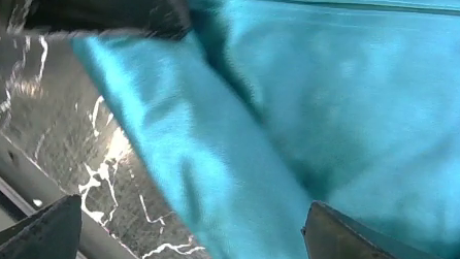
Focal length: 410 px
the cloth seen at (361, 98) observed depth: 0.19 metres
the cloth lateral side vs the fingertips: right
